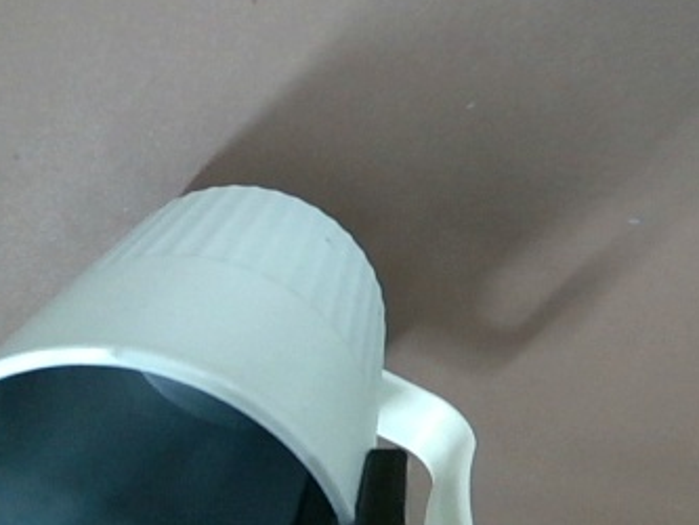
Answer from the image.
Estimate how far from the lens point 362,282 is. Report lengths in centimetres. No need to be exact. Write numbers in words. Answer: twenty-one centimetres
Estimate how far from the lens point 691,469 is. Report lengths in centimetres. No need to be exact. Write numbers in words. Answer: twenty-six centimetres
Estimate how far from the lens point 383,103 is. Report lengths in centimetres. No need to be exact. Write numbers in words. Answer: twenty-two centimetres
